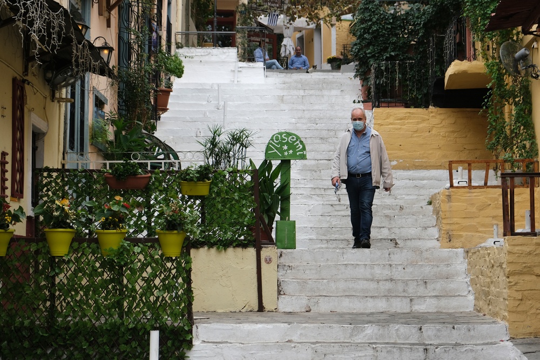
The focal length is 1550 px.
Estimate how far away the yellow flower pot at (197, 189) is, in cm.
1490.6
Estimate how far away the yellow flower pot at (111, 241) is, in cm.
1248.4
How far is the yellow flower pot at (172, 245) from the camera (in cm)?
1239.1
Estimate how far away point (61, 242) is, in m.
12.336
